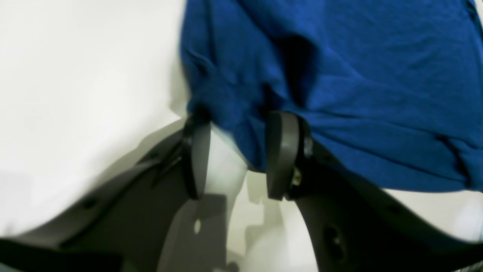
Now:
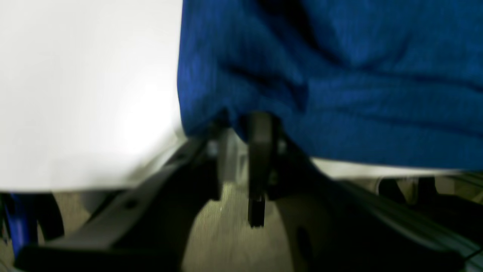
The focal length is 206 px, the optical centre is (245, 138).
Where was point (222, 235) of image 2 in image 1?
out of view
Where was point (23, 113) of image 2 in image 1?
out of view
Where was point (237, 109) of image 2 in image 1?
moved
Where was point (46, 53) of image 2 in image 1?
out of view
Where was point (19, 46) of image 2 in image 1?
out of view
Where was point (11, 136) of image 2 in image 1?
out of view
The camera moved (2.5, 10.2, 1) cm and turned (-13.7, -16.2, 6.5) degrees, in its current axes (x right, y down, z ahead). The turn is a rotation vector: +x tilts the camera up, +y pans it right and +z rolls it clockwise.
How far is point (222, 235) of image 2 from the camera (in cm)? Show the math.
In image 1: out of view, so can't triangulate
Depth ≈ 91.0 cm
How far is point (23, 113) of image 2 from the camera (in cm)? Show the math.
In image 1: out of view, so can't triangulate
Depth ≈ 10.5 cm
